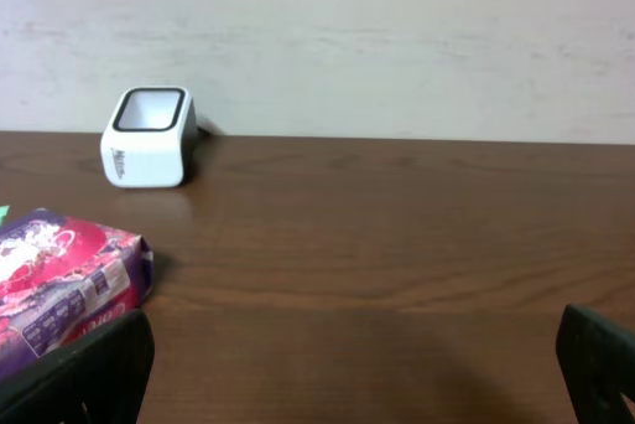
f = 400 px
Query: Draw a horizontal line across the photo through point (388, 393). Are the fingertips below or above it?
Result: above
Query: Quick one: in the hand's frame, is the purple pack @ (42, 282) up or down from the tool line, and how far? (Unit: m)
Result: down 0.084m
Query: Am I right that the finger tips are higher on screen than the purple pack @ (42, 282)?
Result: no
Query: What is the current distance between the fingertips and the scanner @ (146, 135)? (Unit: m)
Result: 0.433m
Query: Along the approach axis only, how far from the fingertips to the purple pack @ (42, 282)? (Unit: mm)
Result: 137mm
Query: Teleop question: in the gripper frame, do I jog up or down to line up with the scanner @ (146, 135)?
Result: down
